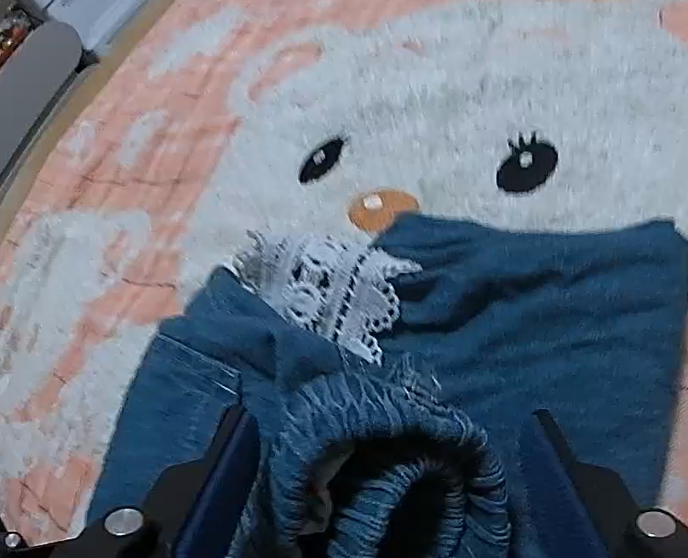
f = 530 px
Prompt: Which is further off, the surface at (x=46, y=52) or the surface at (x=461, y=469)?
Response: The surface at (x=46, y=52)

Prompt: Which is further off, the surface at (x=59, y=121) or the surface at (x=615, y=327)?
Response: The surface at (x=59, y=121)

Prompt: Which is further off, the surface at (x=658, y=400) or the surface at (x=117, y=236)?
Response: The surface at (x=117, y=236)

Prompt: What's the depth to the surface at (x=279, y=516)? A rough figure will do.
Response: Approximately 11 cm

